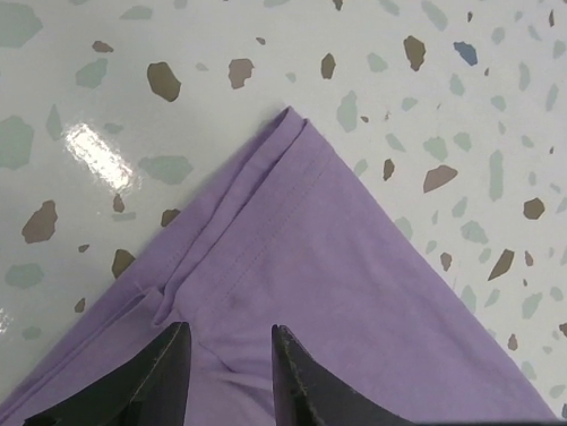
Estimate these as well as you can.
the cloth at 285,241 side relative to gripper (left/right): right
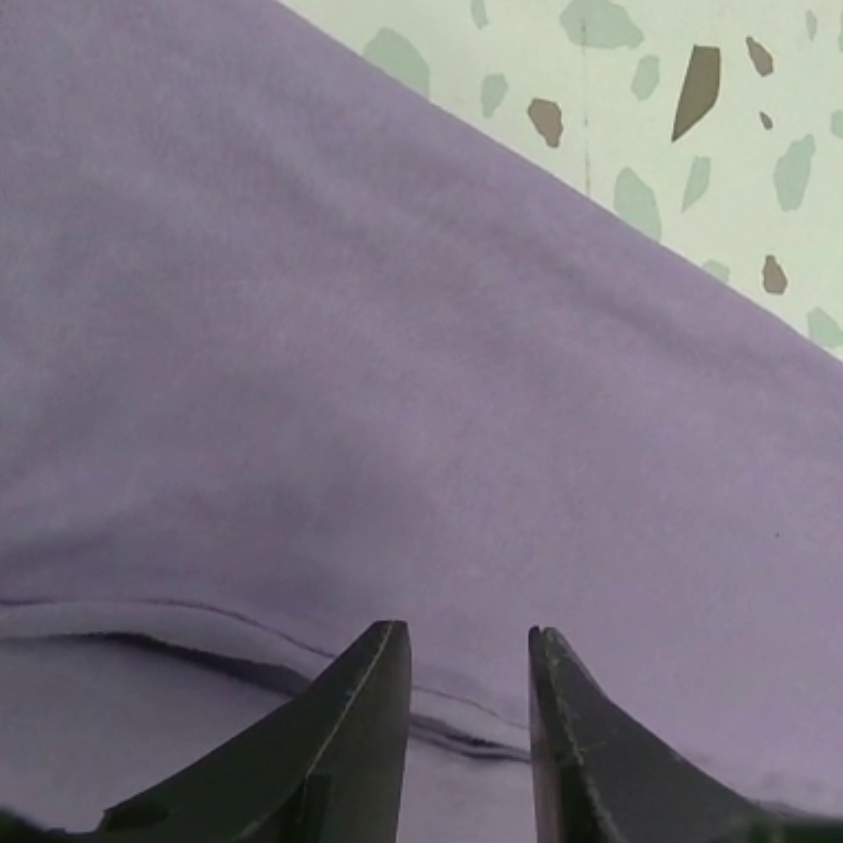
the cloth at 203,348 side relative to gripper (left/right): left
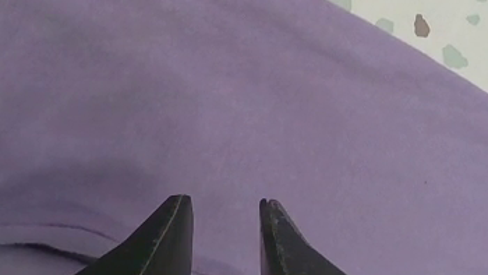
the purple cloth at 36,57 side relative to gripper (left/right): left
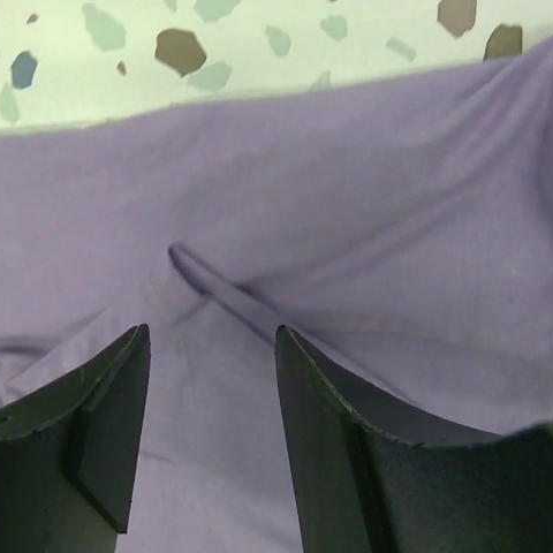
the purple cloth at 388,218 side relative to gripper (left/right): right
